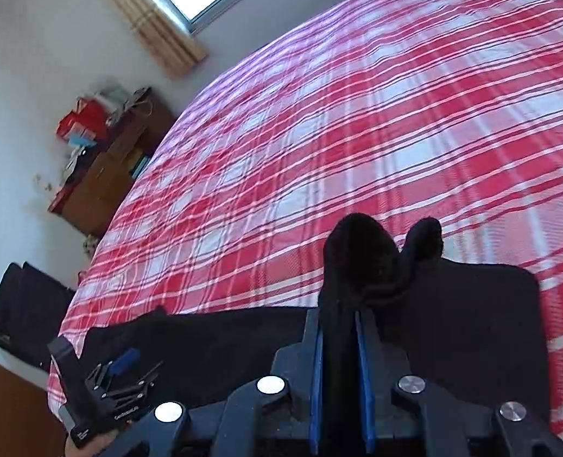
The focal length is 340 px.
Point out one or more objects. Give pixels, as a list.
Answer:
- black bag (28, 313)
- pants (473, 319)

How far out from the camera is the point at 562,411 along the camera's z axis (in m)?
0.108

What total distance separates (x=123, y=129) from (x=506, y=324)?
275.6cm

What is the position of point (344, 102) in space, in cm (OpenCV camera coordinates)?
(10.1, -21.3, 52.6)

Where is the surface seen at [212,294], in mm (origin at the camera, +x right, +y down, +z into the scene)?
(-95, 88, 439)

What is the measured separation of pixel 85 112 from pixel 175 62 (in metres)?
0.869

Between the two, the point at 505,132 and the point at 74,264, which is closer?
the point at 505,132

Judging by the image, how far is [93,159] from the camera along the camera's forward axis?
2.091 m

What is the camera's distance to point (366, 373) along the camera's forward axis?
0.257 ft

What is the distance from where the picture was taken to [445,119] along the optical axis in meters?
0.349

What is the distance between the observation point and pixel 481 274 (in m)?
0.182

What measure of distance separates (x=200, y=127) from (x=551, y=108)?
3.278 ft

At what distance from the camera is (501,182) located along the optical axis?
0.760ft

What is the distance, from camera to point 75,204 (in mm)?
2082

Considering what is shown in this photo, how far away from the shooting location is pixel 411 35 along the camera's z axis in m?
0.558

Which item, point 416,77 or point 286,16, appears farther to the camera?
point 286,16

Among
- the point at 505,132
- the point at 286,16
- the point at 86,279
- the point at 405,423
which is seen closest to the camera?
the point at 405,423

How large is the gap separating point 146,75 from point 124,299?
8.257 ft
